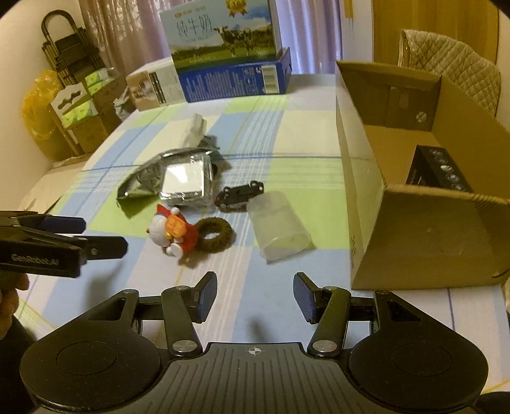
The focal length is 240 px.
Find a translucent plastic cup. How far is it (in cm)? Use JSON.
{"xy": [282, 236], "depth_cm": 23.9}
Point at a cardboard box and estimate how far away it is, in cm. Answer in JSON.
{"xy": [415, 236], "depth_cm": 13.8}
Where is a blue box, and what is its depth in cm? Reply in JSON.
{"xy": [261, 78], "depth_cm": 52.4}
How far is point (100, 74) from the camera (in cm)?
109.9
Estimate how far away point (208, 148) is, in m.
0.35
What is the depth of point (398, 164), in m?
0.32
